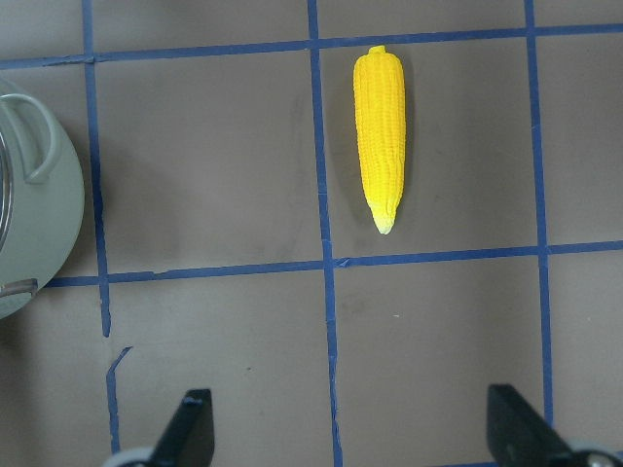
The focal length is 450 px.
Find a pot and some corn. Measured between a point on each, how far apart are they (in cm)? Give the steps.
Pot: at (42, 185), depth ≈ 38.0 cm
Corn: at (377, 77), depth ≈ 44.4 cm
Offset in the image plane ≈ 31.2 cm
Depth offset = 44.4 − 38.0 = 6.4 cm
Distance = √(offset in the image plane² + depth offset²) = √(31.2² + 6.4²) = 31.8 cm
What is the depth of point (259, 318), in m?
0.493
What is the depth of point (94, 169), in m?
0.485
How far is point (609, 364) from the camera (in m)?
0.499
